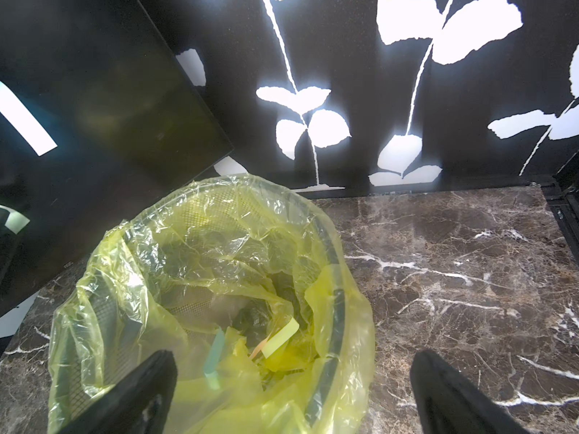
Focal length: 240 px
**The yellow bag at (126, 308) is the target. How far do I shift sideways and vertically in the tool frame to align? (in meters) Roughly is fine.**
left 0.16, down 0.09

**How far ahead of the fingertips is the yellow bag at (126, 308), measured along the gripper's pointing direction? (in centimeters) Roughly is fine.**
11

